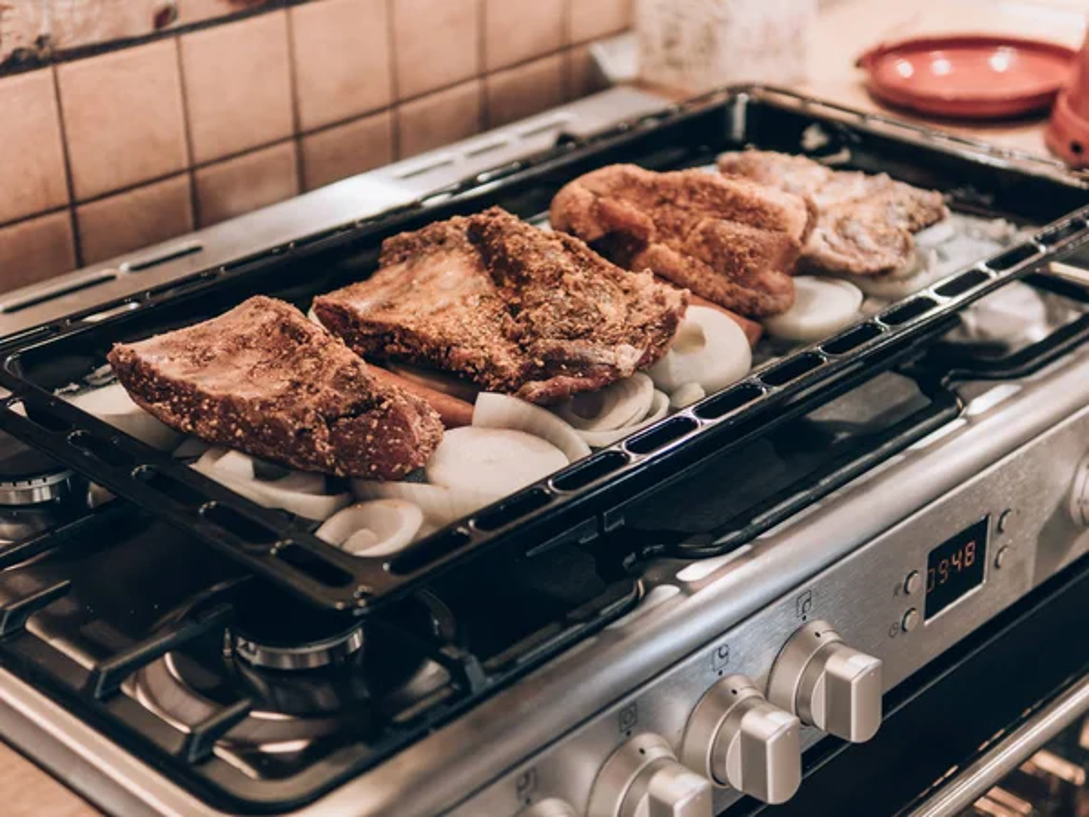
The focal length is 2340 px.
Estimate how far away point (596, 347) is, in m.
1.29
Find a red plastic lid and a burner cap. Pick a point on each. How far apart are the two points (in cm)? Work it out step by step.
Red plastic lid: at (968, 75), depth ≈ 199.4 cm
Burner cap: at (291, 632), depth ≈ 118.5 cm
Offset across the image ≈ 63.0 cm
Depth offset = 199.4 − 118.5 = 80.9 cm
Total distance = √(offset across the image² + depth offset²) = √(63.0² + 80.9²) = 102.5 cm
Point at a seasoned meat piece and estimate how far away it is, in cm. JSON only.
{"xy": [507, 307], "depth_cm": 134.1}
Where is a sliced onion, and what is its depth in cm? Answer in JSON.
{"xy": [276, 491], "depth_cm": 120.7}
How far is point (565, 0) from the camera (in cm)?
193.8
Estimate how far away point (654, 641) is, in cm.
119.6
